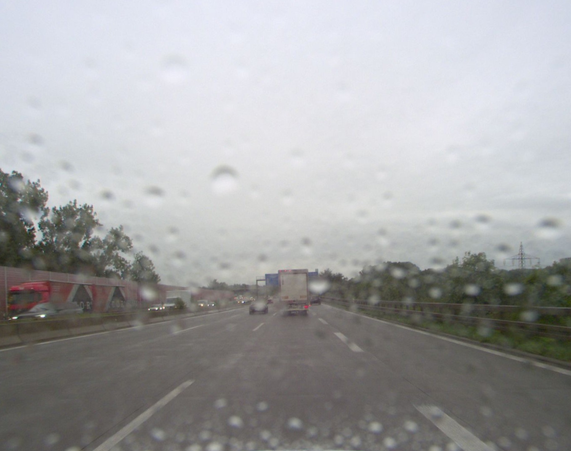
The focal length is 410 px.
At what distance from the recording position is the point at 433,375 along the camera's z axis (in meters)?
7.32

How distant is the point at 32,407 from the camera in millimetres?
5589

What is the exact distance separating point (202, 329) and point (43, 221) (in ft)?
231

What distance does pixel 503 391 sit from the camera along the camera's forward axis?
5.94 metres

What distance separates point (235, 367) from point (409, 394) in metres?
4.24

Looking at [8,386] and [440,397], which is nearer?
[440,397]

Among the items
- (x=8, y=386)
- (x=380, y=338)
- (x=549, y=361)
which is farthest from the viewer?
(x=380, y=338)

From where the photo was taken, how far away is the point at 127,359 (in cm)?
1043

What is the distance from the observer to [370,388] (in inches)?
251

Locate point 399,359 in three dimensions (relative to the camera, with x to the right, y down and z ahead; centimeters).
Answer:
(269, 309, 916)

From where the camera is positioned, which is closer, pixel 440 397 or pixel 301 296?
pixel 440 397

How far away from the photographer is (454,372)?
758 centimetres

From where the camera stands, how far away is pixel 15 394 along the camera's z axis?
6505mm

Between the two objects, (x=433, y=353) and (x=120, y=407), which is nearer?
(x=120, y=407)

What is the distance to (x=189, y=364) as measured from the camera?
9303 millimetres

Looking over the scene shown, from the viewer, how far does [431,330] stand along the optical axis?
642 inches

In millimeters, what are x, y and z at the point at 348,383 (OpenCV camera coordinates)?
(1106, 2699, 6739)

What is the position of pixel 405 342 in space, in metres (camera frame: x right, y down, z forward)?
(3.83, 3.64, 12.43)

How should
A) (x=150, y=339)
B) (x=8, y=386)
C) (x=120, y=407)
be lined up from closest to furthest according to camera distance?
1. (x=120, y=407)
2. (x=8, y=386)
3. (x=150, y=339)

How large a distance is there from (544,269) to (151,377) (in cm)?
1821

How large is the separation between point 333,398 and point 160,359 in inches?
242

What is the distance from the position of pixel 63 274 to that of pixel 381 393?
58.1 m

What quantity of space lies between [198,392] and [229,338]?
9.36 meters
